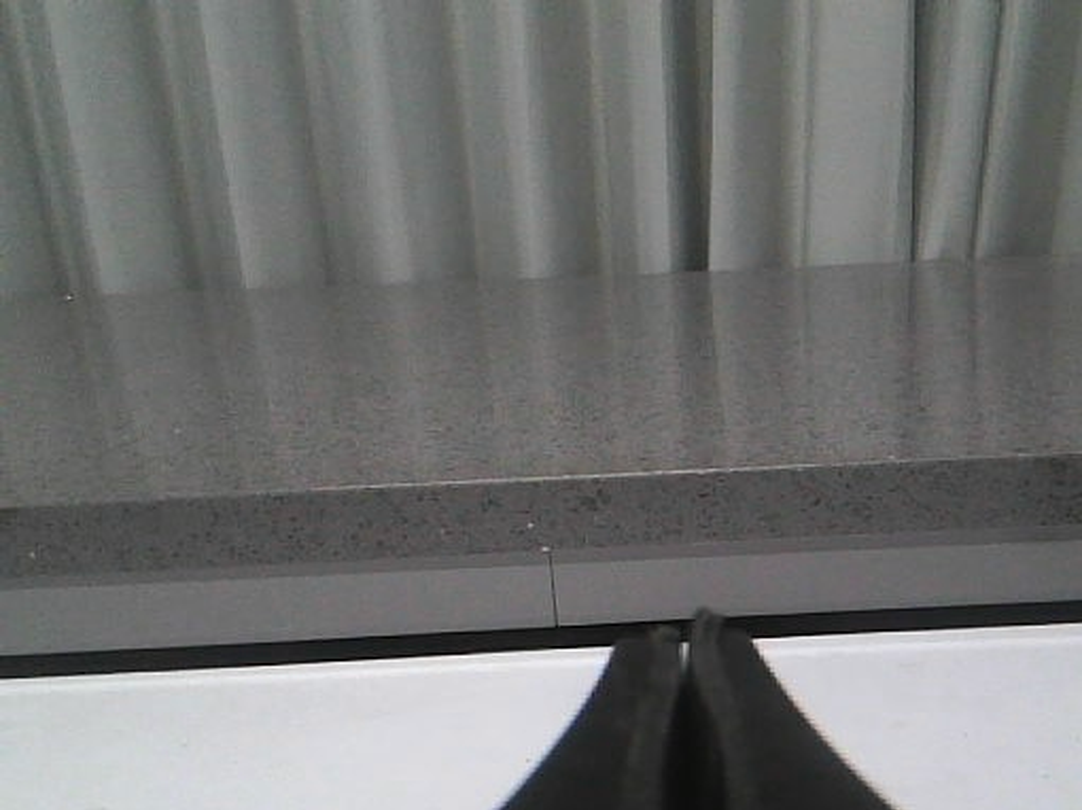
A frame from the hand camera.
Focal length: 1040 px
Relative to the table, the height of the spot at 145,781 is 0 inches.
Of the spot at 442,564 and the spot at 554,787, the spot at 554,787 is higher.
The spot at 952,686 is 0 inches above the table.
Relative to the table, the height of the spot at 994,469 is 4 inches.
